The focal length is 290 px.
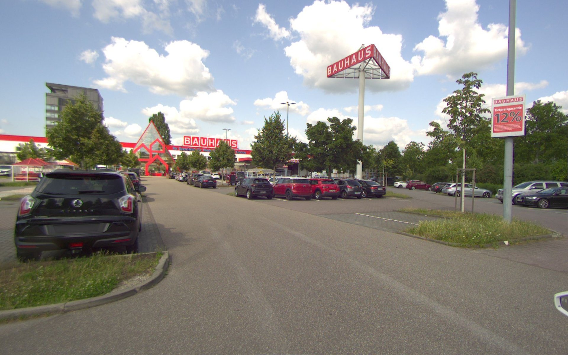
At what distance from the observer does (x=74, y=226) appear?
4.72 m

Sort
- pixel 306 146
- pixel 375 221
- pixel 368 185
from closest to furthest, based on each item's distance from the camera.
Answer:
pixel 375 221 < pixel 368 185 < pixel 306 146

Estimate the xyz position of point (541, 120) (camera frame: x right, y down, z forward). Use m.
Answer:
(37.72, -8.45, 43.10)

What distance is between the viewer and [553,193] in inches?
770

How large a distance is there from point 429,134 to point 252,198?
10656 millimetres

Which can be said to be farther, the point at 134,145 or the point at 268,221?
the point at 134,145

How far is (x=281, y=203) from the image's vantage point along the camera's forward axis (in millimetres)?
15846

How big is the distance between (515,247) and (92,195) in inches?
346

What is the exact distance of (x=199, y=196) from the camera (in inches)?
723

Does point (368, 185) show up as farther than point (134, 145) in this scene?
No

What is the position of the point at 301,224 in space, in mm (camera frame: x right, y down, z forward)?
(471, 1311, 8856)

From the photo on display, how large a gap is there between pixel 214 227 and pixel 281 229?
1.85 m

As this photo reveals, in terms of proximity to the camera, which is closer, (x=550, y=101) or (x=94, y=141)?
(x=94, y=141)

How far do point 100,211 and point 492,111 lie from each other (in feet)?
35.8

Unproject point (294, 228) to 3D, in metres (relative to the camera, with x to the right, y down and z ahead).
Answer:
(0.23, 1.31, 8.15)

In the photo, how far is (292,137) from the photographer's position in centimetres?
2419

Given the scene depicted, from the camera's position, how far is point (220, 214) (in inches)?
427

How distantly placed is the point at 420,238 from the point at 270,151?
17419mm

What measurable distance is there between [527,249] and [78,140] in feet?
68.7

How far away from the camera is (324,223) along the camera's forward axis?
924 cm

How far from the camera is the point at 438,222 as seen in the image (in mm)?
7740

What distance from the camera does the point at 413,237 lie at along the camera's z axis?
24.4ft

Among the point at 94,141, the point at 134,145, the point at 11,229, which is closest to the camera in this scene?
the point at 11,229
